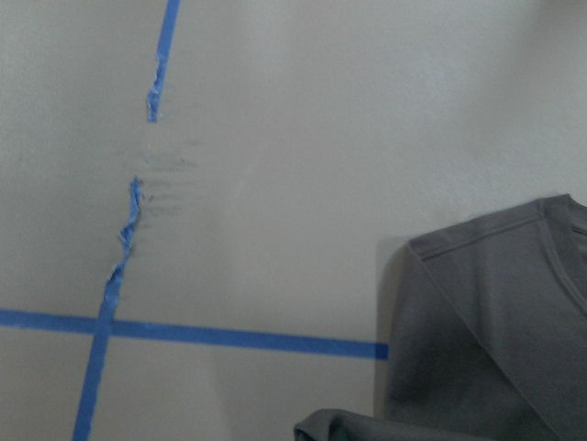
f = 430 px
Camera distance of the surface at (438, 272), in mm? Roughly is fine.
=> 286 millimetres.
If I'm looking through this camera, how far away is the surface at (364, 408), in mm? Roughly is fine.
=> 257 millimetres.
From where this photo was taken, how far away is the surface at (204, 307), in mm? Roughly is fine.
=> 271 millimetres.
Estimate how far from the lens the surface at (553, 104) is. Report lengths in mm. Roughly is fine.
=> 341 millimetres.
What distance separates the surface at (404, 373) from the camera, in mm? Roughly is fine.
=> 263 millimetres.
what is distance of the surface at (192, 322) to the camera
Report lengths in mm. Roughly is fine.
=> 267 millimetres.
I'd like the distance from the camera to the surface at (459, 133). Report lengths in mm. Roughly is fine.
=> 326 millimetres.
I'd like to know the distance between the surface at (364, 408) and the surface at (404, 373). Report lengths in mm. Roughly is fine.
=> 32 millimetres.
